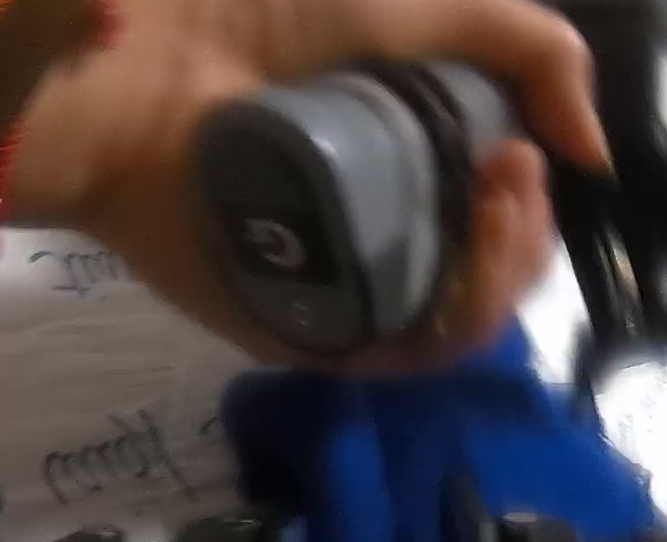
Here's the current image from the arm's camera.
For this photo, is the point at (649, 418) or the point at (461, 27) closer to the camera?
The point at (461, 27).
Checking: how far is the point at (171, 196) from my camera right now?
About 10.4 centimetres.
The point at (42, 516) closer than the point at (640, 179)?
Yes.
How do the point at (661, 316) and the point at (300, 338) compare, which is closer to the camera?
The point at (300, 338).
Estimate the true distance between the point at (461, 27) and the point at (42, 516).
About 13.2 centimetres.
